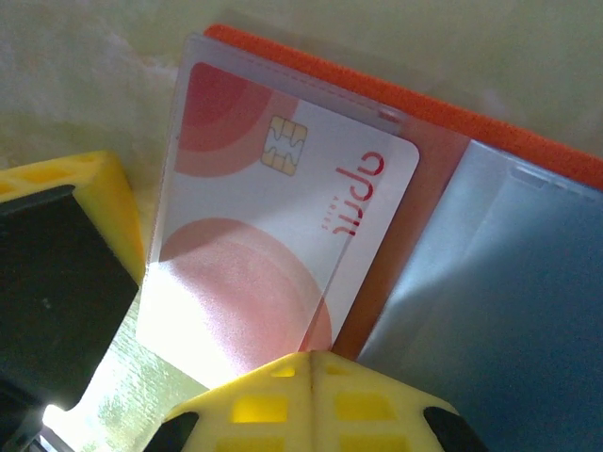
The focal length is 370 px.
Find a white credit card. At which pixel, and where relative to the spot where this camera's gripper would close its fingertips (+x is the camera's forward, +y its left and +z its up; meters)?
(273,217), offset (-0.003, 0.009, 0.039)

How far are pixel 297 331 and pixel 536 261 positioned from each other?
0.057 metres

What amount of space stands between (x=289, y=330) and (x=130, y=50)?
9.3 centimetres

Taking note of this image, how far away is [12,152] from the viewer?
149mm

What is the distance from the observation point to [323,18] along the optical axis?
3.14 inches

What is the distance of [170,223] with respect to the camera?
4.11 inches

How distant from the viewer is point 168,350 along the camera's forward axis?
0.118 m

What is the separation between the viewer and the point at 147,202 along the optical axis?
119 millimetres

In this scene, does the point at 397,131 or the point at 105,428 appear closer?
the point at 397,131

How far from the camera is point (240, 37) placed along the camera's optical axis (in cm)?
8.7

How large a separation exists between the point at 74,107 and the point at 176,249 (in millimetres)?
66

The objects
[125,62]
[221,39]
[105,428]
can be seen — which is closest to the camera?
[221,39]

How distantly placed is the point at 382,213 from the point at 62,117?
12.0 cm

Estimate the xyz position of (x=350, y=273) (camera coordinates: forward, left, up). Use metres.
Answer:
(0.085, -0.011, -0.011)

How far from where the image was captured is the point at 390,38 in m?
0.075

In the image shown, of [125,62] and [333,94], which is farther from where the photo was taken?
[125,62]

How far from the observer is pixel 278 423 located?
6.1 cm

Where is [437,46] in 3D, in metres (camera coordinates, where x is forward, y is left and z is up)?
(0.071, -0.026, 0.035)
